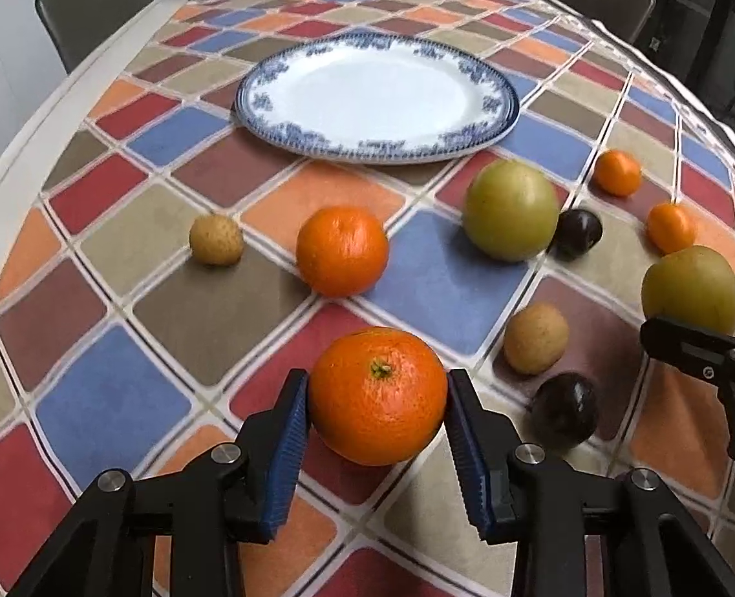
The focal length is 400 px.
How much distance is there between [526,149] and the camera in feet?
0.81

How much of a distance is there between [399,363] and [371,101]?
0.23 meters

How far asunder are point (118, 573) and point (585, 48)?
63.4cm

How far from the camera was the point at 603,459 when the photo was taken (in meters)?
0.14

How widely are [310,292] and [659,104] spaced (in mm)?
459

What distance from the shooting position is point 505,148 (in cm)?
24.6

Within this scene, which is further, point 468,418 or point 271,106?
point 271,106

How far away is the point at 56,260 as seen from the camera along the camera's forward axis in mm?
188

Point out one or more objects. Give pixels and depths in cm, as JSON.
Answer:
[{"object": "orange", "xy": [379, 396], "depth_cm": 9.5}]

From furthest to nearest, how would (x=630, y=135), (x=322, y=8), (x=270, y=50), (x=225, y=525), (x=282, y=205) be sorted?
(x=322, y=8) → (x=270, y=50) → (x=630, y=135) → (x=282, y=205) → (x=225, y=525)

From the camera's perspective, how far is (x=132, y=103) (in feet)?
0.96

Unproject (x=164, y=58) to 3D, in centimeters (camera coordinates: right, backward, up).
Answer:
(-23.6, -35.2, 27.2)

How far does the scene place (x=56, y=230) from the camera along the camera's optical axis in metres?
0.20

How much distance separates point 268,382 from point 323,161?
142 millimetres

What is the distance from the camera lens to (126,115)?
0.28 meters

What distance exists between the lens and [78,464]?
12.8 cm

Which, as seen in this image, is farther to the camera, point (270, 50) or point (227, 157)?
point (270, 50)

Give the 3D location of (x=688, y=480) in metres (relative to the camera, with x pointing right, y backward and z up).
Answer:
(0.146, -0.123, -0.087)
